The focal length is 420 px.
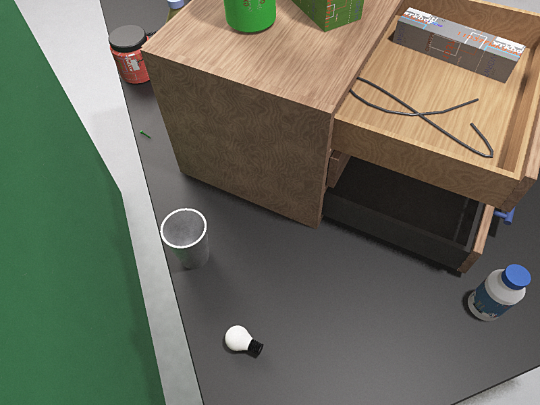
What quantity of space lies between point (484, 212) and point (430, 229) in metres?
0.09

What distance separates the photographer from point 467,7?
0.66 m

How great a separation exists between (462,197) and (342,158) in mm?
254

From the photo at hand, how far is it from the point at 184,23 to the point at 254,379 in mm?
503

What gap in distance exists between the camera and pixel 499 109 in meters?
0.59

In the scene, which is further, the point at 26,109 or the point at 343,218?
the point at 26,109

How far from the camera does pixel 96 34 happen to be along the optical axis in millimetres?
2406

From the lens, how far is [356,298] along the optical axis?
2.065 feet

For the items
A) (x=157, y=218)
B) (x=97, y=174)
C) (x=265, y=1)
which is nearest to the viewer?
(x=265, y=1)

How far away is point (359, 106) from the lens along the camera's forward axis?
599mm

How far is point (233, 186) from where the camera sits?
28.44 inches

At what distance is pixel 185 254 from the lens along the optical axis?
0.61 m

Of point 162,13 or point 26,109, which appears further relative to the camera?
point 162,13

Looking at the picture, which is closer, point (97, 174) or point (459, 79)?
point (459, 79)

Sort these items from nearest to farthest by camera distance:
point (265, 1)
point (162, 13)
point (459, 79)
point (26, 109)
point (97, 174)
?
point (265, 1), point (459, 79), point (26, 109), point (162, 13), point (97, 174)

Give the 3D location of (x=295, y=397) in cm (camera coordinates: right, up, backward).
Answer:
(3.4, -25.9, -55.6)

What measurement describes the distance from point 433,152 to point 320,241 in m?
0.26

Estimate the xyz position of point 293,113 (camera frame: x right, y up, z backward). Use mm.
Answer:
(28, 109, -510)

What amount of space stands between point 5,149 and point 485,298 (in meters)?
0.79

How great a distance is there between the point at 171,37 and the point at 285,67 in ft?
0.55

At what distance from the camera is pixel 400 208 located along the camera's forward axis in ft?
2.29

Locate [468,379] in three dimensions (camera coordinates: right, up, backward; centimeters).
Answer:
(26.6, -23.7, -56.2)

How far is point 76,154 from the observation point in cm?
119.7
